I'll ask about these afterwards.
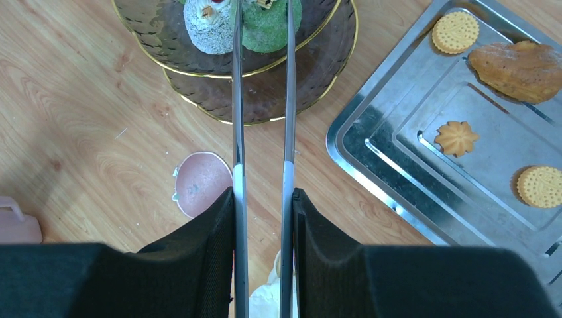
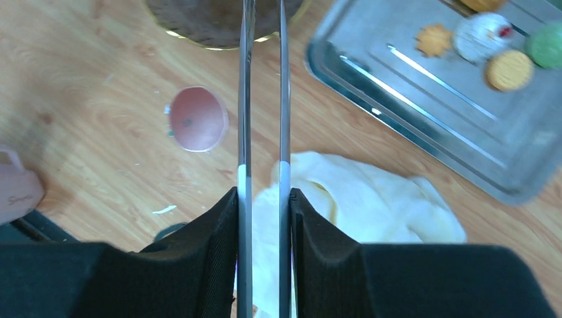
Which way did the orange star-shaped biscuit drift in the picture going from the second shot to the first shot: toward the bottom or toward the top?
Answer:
toward the bottom
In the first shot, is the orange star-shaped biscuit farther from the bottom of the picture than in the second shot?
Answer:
no
